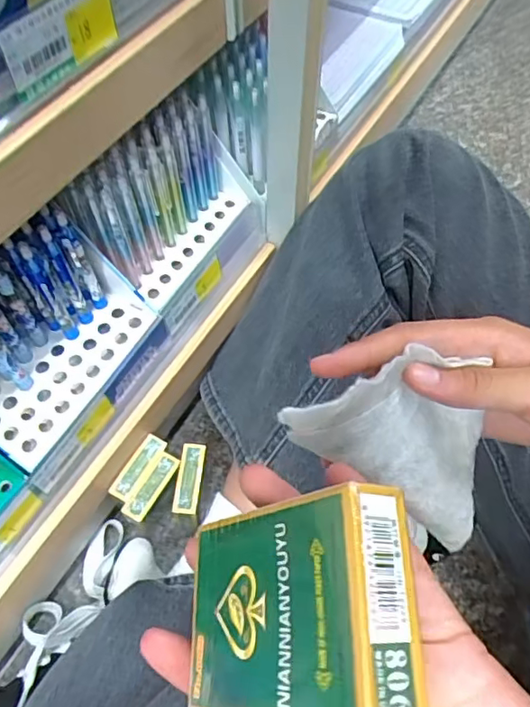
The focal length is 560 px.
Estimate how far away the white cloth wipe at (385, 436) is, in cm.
25.3
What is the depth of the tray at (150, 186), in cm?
45.6
